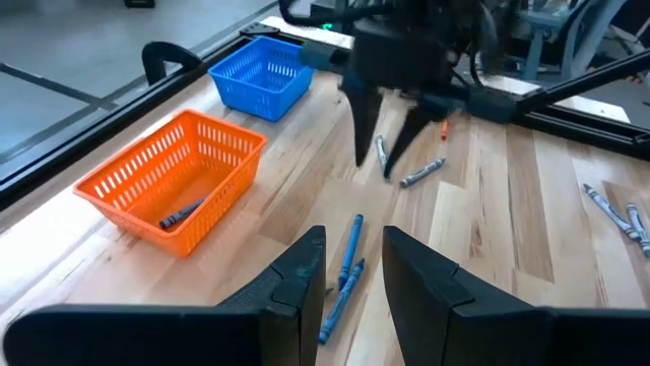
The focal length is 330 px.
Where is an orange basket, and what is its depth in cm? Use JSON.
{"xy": [190, 163], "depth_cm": 40.1}
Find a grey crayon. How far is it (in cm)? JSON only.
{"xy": [434, 166], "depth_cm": 43.8}
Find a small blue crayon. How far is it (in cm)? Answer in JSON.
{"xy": [348, 258], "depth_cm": 32.6}
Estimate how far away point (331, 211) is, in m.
0.371
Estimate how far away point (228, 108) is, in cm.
49.3
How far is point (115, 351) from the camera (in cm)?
3.5
